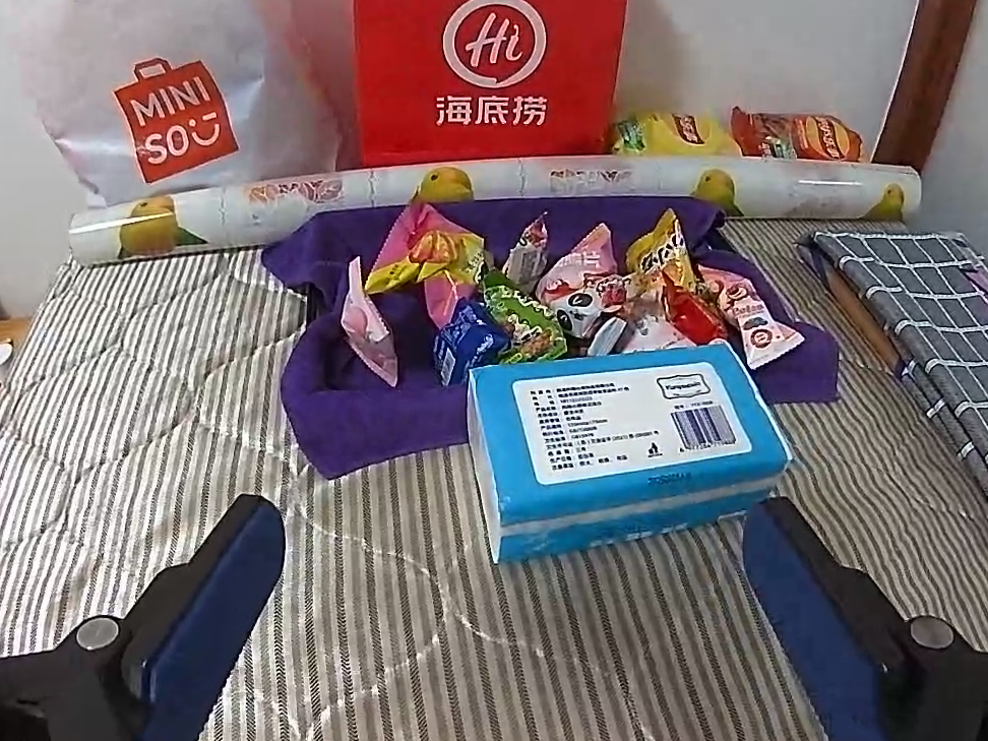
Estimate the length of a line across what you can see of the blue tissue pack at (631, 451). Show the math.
True size ~ 9.8 cm
Endpoints: (619, 355), (642, 535)
Apparent size = sqrt((642 - 619)**2 + (535 - 355)**2) = 181 px
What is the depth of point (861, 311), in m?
0.471
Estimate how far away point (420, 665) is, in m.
0.259
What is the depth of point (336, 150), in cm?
53.9
